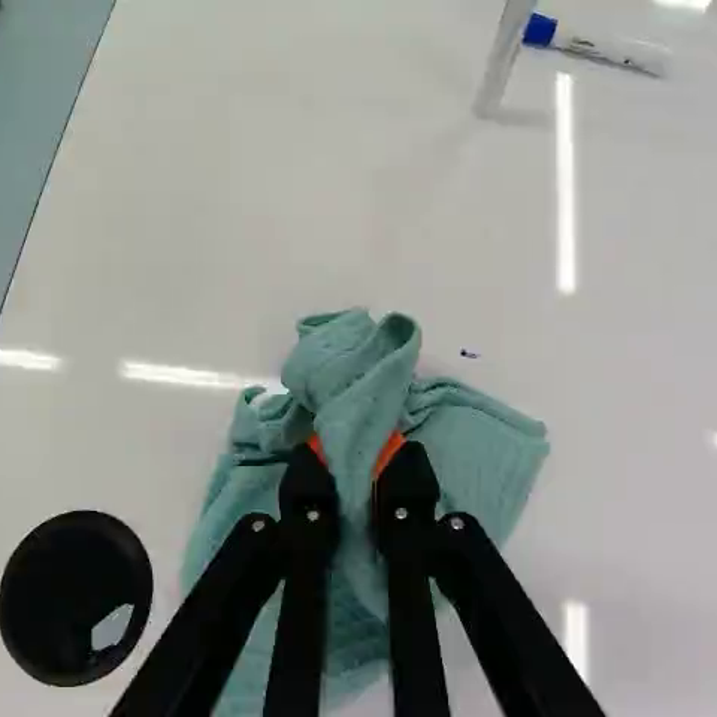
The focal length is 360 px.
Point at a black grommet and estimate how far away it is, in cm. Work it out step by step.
Position in the image: (76, 599)
Opposite edges: (75, 511), (75, 686)
Apparent size = 686 - 511 = 175 px
Actual size ~ 9.1 cm
Distance = focal length * actual size / apparent size = 360 * 9.1 / 175 = 18.7 cm
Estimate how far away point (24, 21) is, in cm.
134.4
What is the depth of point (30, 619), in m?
0.191
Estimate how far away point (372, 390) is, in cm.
13.9
